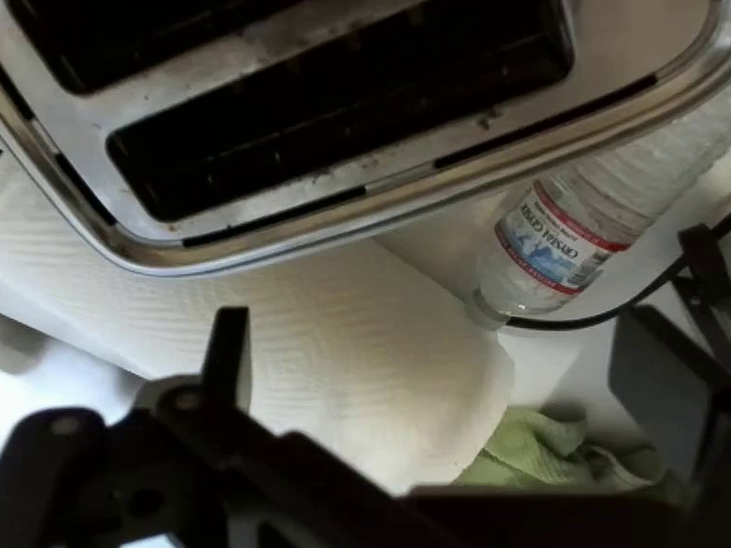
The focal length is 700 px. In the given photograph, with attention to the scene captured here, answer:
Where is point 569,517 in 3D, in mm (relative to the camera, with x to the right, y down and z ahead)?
(26, 31, 94)

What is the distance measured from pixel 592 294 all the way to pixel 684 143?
0.443ft

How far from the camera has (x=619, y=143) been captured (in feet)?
0.69

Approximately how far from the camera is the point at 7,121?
0.667 ft

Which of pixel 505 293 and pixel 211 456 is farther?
pixel 505 293

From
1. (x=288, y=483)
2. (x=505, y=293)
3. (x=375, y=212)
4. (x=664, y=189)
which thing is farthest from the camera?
(x=505, y=293)

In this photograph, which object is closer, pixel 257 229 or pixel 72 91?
pixel 72 91

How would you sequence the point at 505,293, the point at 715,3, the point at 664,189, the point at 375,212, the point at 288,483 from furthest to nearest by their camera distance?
the point at 505,293, the point at 664,189, the point at 375,212, the point at 715,3, the point at 288,483

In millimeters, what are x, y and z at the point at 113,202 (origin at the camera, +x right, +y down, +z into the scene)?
(-83, -24, 223)

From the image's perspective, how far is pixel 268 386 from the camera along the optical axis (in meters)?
0.35

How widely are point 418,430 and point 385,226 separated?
6.78 inches

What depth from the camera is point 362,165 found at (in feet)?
0.70

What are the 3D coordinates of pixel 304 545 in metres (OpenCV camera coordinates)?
(-0.007, 0.032, 0.083)

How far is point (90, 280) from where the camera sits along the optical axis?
0.33m

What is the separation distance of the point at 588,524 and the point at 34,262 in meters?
0.30

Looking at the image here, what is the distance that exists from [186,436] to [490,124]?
13.7cm

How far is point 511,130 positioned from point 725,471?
131 millimetres

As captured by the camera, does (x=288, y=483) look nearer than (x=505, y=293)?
Yes

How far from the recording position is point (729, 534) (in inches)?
3.17

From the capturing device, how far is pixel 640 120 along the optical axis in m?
0.20

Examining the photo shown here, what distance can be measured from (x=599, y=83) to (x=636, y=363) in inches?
3.26

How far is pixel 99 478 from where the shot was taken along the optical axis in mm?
106

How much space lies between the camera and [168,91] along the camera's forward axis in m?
0.20
